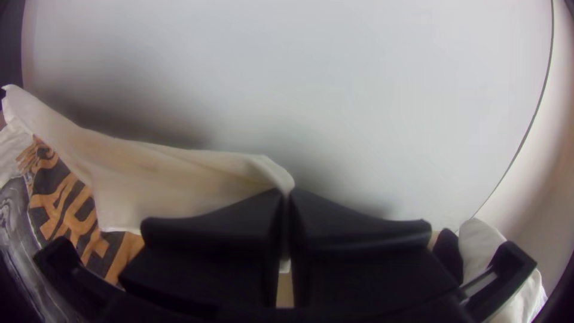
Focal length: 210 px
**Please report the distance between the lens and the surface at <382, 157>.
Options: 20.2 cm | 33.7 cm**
33.7 cm

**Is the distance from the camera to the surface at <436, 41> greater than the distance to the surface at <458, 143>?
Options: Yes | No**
No

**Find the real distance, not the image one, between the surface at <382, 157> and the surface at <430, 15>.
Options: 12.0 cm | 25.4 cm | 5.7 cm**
25.4 cm

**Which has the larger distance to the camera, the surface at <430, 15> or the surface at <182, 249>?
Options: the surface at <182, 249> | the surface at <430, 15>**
the surface at <430, 15>

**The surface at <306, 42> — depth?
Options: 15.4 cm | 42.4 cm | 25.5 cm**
25.5 cm

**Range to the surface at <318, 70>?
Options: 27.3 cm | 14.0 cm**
27.3 cm

